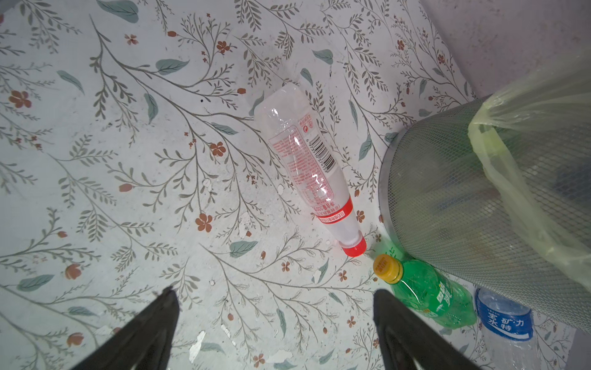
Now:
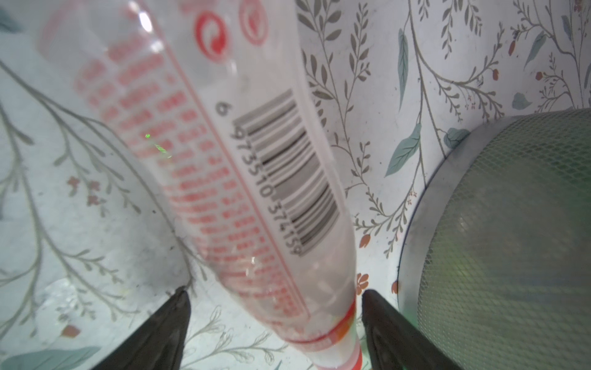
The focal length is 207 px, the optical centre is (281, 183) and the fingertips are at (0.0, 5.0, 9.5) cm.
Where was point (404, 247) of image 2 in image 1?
[379, 195]
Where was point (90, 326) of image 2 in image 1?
[254, 231]
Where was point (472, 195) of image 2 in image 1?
[400, 160]
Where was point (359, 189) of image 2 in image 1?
[347, 168]
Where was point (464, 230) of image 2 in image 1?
[400, 176]
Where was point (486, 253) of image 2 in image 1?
[412, 183]
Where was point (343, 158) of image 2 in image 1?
[337, 155]
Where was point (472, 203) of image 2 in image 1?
[401, 163]
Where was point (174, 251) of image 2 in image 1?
[278, 200]
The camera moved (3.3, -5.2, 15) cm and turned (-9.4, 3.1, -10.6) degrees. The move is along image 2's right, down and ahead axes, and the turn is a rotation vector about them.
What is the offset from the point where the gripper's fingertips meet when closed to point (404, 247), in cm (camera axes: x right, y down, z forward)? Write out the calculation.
In image 1: (379, 195)
Lens distortion: small
Corrected for the turn = (379, 195) rotated by (9.4, -3.1, 10.6) degrees = (365, 178)
Disparity in y = 178 - 247 = -69 px
Pixels from centre = 178 - 183 = -5 px
Depth = (focal length · move down - pixels from centre · move ahead) / disparity = (207 · (-5.2) - (-5) · 15) / (-69) = (-1076.4 - (-75)) / (-69) = -1001.4 / (-69) = 14.5 cm
Right of the camera ≈ 8.7 cm
Down from the camera ≈ 4.2 cm
From the fingertips = (right, down, depth) - fingertips = (8.7, 4.2, 14.5) - (0.0, 5.0, 9.5) = (8.7, -0.8, 5.0) cm
Would closing now pinch that exact spot? no
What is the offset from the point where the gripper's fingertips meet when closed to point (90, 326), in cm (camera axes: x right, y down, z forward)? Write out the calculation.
In image 1: (254, 231)
Lens distortion: small
Corrected for the turn = (254, 231) rotated by (9.4, -3.1, 10.6) degrees = (238, 190)
Disparity in x = 238 - 90 = 148 px
Pixels from centre = 238 - 281 = -43 px
Depth = (focal length · move right - pixels from centre · move ahead) / disparity = (207 · 3.3 - (-43) · 15) / 148 = (683.1 - (-645)) / 148 = 1328.1 / 148 = 9.0 cm
Right of the camera ≈ -8.3 cm
Down from the camera ≈ 5.8 cm
From the fingertips = (right, down, depth) - fingertips = (-8.3, 5.8, 9.0) - (0.0, 5.0, 9.5) = (-8.3, 0.8, -0.5) cm
Would closing now pinch that exact spot? no
